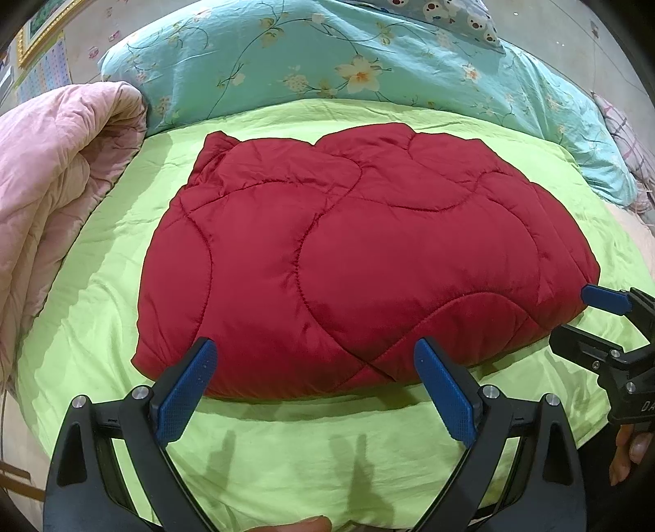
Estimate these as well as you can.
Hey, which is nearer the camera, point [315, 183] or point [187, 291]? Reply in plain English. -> Point [187, 291] is closer.
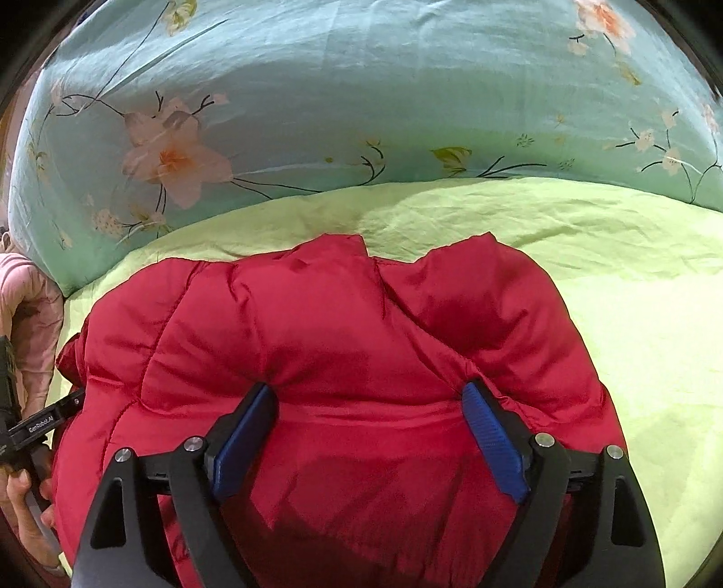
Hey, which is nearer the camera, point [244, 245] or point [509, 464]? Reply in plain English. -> Point [509, 464] is closer.
